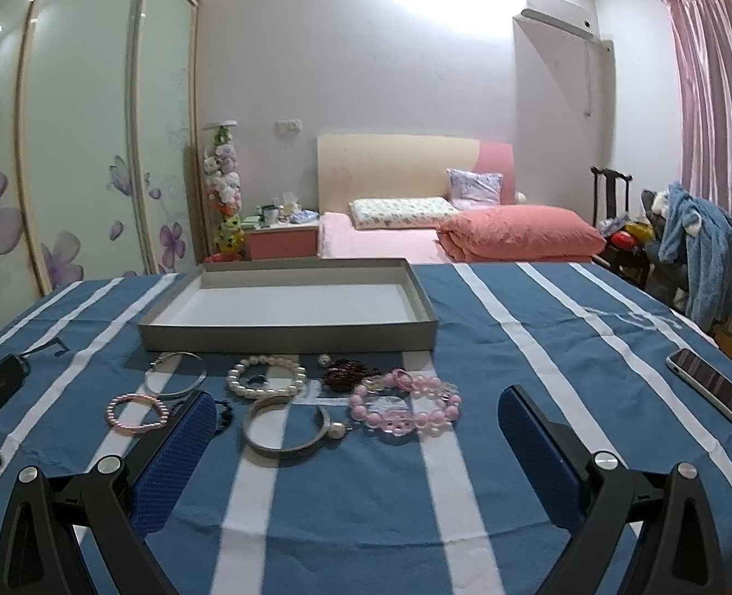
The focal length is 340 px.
(1) How far away does the surface at (x=224, y=112) sit from the point where this was shot?
Solution: 2.00 metres
(2) I'm trying to figure out if the bed @ (x=391, y=243) or the empty grey tray @ (x=287, y=335) is closer to the camera. Which?
Solution: the empty grey tray
(3) For this image, determine the depth of the surface at (x=521, y=26).
Solution: 1.90 metres
(4) how far away is the silver cuff @ (x=286, y=427) from the camera in this shot
Solution: 0.25 metres
(5) Depth reading at the surface at (x=329, y=75)?
Solution: 1.99 metres
(6) What's the depth of the surface at (x=125, y=187) in this frame?
Solution: 1.26 metres
(7) How far do you reckon the bed @ (x=391, y=243) is from the silver cuff @ (x=286, y=427)?
Solution: 1.55 metres
(8) Work out how far the surface at (x=357, y=202) is from the camera's viewpoint.
Solution: 2.21 metres
